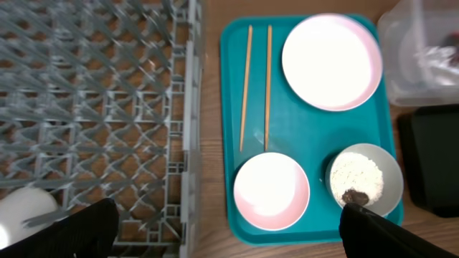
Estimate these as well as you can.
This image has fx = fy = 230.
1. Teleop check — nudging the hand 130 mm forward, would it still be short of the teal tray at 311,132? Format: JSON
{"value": true}
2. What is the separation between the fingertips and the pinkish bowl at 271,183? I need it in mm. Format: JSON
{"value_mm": 322}
